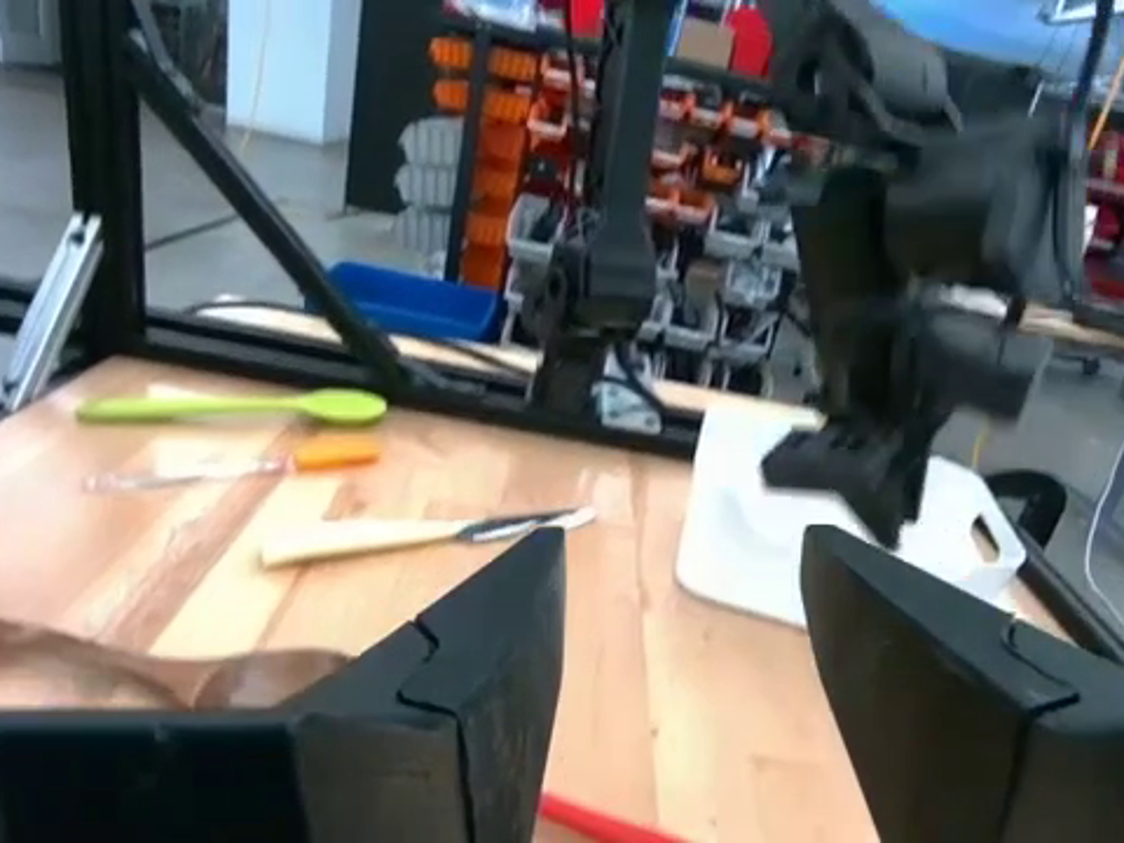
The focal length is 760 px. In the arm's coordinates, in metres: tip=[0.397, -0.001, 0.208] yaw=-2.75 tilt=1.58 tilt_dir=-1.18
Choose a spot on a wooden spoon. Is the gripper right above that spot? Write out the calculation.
Wooden spoon: pixel (254, 680)
Where the gripper would land: below the picture
Error right in the picture: about -0.127 m
Error up in the picture: about 0.167 m
Picture right, in the arm's axes = (cos(yaw), sin(yaw)) = (cos(-2.75), sin(-2.75)) = (-0.924, -0.382)
Picture up, in the arm's axes = (-sin(yaw), cos(yaw)) = (0.382, -0.924)
Move = error right * picture right + error up * picture up = -0.127 * (-0.924, -0.382) + 0.167 * (0.382, -0.924) = (0.181, -0.106) m
Target = tip + move = (0.397, -0.001) + (0.181, -0.106) = (0.578, -0.107) m
Distance to move = sqrt(0.181^2 + (-0.106)^2) = 0.210 m
Lined up (within 0.02 m)? 0.210 >= 0.02, so no
